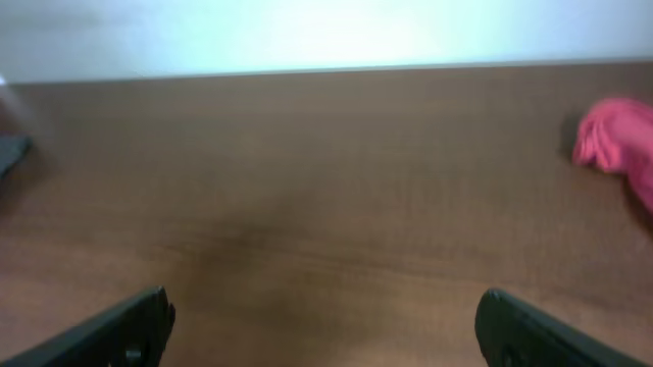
> Looking down from my wrist, is the red cloth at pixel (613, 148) off to my left? (yes/no)
No
> What's the depth to the red cloth in millimeters? Just the number.
331
